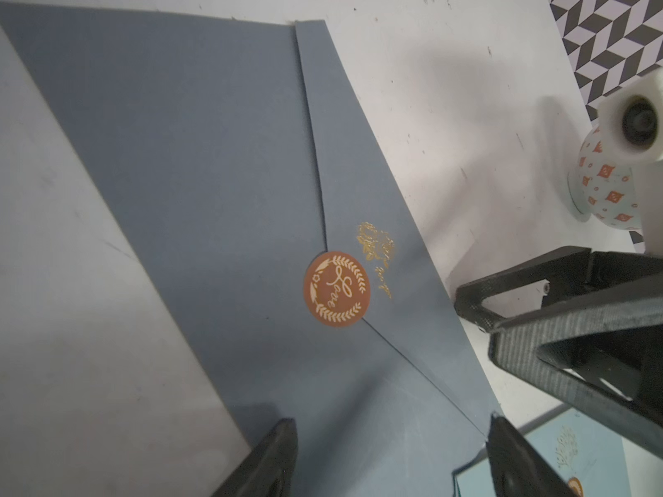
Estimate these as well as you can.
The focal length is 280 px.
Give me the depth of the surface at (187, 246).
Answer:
105 mm
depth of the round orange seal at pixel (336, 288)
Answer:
124 mm
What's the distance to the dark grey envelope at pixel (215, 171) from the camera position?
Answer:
115 mm
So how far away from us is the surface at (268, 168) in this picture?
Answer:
124 mm
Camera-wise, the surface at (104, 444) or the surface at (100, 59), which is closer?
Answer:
the surface at (104, 444)
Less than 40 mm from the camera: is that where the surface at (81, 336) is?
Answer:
nope
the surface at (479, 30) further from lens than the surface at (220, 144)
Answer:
yep
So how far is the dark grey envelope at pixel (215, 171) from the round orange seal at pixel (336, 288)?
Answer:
63 mm
